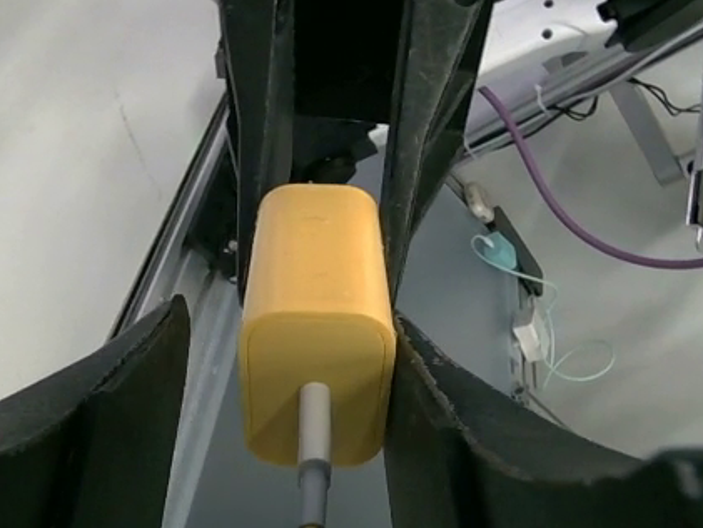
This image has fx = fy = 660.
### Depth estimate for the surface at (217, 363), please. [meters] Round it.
0.50

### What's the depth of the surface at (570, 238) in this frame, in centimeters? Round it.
106

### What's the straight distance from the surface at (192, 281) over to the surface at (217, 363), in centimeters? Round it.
7

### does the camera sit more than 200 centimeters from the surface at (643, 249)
no

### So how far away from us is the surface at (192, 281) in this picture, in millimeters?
514

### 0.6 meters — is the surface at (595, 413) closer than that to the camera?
no

